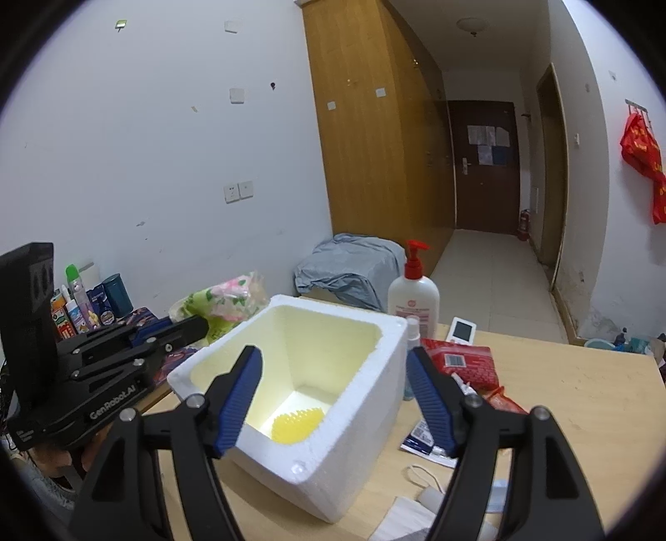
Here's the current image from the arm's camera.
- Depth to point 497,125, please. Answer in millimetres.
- About 2577 millimetres.
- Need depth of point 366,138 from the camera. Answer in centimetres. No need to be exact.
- The depth is 143 centimetres.
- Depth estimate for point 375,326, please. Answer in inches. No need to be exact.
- Somewhere near 10 inches.
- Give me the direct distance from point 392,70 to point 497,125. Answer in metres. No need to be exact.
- Somewhere around 2.66 metres.
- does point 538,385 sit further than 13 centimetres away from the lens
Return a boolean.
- true
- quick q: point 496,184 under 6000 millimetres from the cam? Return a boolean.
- true
